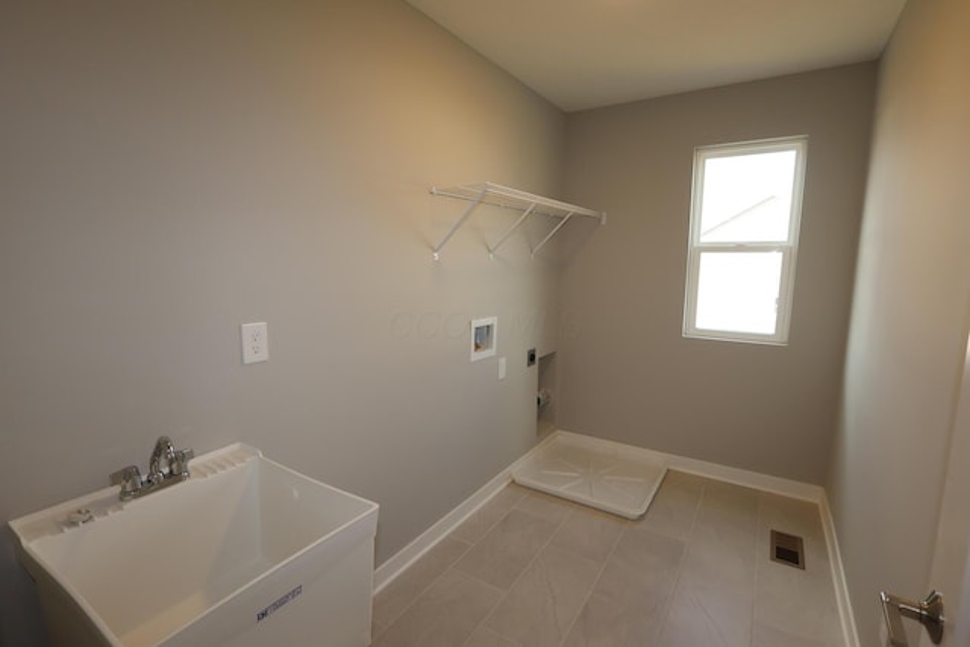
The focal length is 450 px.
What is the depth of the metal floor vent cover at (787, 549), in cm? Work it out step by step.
Opposite edges: (771, 530), (804, 568)
True span ≈ 26.7 cm
Apparent span = √((804 - 771)² + (568 - 530)²) = 50 px
Depth = focal length · true span / apparent span = 450 · 26.7 / 50 = 240.3 cm
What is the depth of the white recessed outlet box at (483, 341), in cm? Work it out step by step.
Opposite edges: (483, 318), (483, 358)
True span ≈ 23.6 cm
Apparent span = 358 - 318 = 40 px
Depth = focal length · true span / apparent span = 450 · 23.6 / 40 = 265.5 cm
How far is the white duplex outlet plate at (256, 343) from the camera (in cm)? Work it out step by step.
Opposite edges: (255, 322), (255, 363)
True span ≈ 13.4 cm
Apparent span = 363 - 322 = 41 px
Depth = focal length · true span / apparent span = 450 · 13.4 / 41 = 147.1 cm
